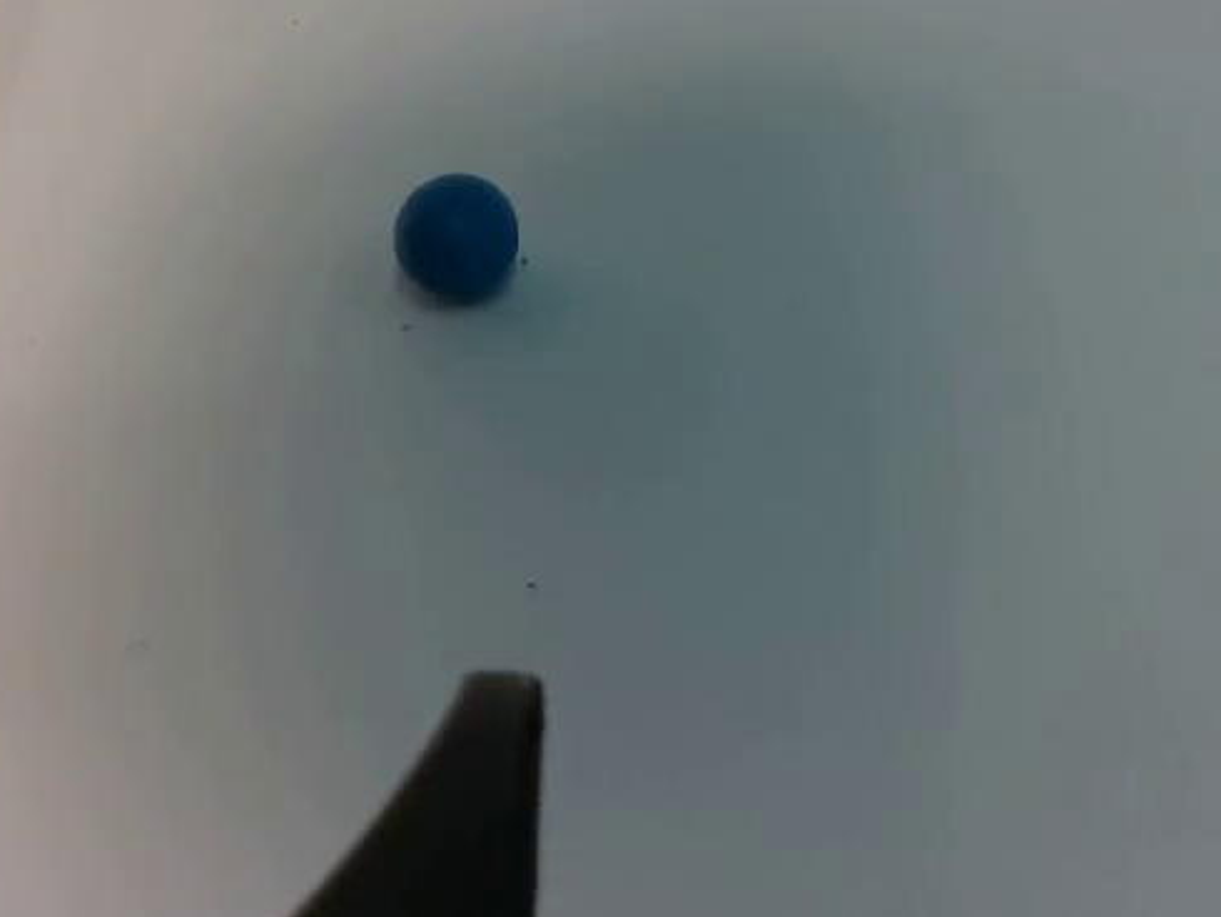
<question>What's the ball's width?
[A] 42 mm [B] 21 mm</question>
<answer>A</answer>
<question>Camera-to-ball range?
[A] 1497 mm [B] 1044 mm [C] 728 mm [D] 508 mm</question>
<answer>D</answer>
